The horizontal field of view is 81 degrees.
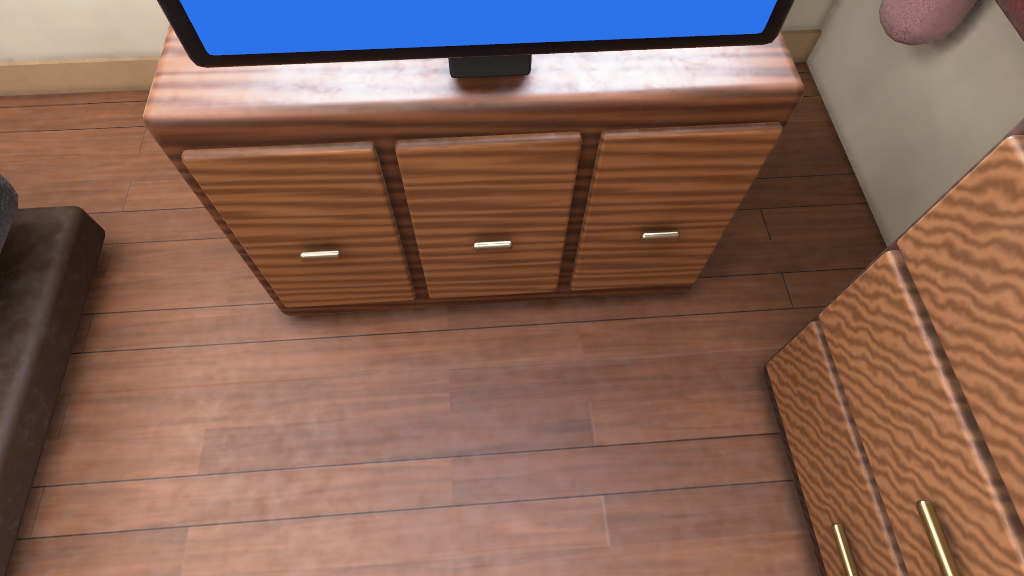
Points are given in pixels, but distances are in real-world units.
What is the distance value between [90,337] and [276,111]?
3.920 feet

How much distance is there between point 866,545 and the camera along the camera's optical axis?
1.282m

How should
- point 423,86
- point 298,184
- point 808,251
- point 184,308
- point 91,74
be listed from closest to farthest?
point 423,86 < point 298,184 < point 184,308 < point 808,251 < point 91,74

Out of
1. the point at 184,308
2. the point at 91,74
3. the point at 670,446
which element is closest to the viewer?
the point at 670,446

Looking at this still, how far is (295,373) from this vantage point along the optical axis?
1792 mm

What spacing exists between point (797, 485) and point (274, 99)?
1.580m

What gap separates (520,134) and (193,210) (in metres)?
1.396

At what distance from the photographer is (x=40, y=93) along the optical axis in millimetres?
2309

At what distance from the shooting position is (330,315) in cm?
188.4

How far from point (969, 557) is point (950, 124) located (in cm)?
127.6

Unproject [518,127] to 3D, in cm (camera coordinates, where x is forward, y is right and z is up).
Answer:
(120.8, 1.3, 32.2)

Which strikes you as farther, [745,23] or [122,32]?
[122,32]

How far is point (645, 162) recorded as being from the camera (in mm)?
1295

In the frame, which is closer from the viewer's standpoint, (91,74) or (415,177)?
(415,177)

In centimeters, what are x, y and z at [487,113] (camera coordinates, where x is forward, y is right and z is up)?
(117.0, -4.8, 33.9)

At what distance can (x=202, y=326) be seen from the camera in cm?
186.0

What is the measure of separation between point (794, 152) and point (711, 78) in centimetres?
122.5

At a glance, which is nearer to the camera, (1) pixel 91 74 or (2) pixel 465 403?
(2) pixel 465 403

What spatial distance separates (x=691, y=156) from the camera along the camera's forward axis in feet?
4.229

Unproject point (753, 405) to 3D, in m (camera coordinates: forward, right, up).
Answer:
(1.765, 0.708, -0.345)

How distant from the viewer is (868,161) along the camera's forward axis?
2.104 m

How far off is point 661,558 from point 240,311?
1428mm

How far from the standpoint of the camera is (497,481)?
5.420 ft
